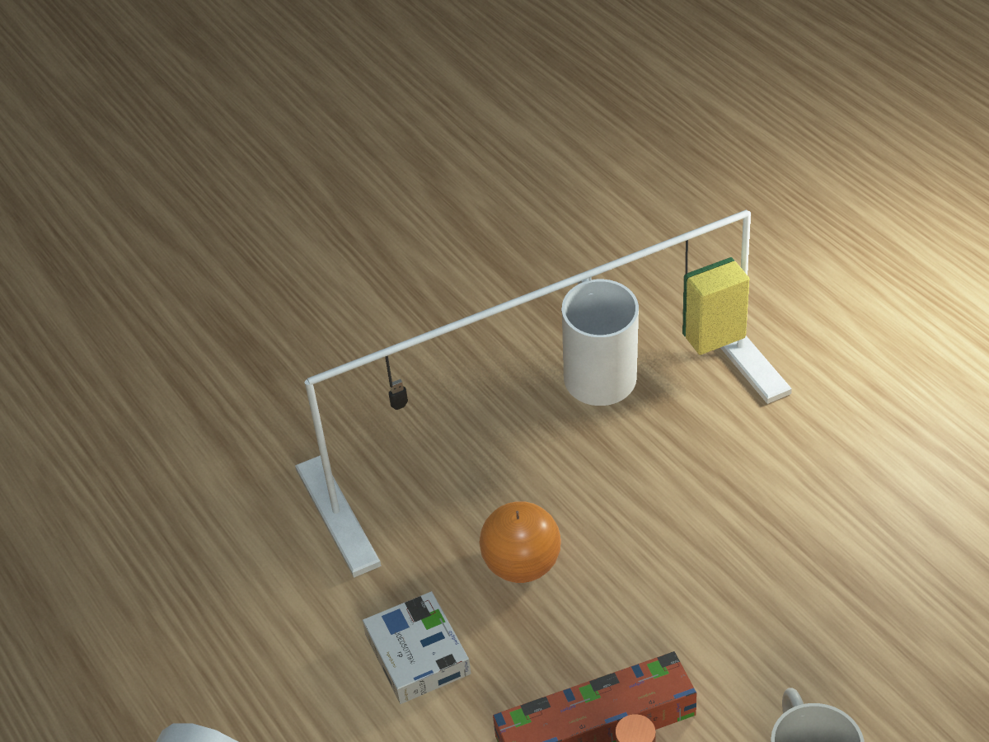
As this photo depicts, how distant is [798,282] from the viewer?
1.935 meters

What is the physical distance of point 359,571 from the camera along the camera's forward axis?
5.517 feet

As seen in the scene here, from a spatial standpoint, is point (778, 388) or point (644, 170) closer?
point (778, 388)

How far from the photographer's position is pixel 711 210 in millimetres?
2031

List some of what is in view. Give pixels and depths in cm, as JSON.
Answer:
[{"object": "box", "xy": [603, 705], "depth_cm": 151.9}, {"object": "mug", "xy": [600, 356], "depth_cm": 165.4}]

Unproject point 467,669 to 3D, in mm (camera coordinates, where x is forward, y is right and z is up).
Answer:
(1590, -25, -280)

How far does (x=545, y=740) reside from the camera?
1.498 metres

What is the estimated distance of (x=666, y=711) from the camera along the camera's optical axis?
5.008ft

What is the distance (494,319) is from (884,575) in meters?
0.538

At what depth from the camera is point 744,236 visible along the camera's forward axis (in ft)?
5.693

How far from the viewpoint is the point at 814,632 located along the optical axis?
1.603m

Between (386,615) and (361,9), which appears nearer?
(386,615)

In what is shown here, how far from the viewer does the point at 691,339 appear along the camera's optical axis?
5.829 ft

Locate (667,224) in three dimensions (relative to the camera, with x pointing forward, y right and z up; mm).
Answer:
(2019, 207, 174)

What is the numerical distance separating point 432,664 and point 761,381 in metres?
0.494

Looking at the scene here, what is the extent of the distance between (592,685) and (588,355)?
32.3 cm

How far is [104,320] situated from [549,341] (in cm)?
52.1

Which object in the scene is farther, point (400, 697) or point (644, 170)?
point (644, 170)
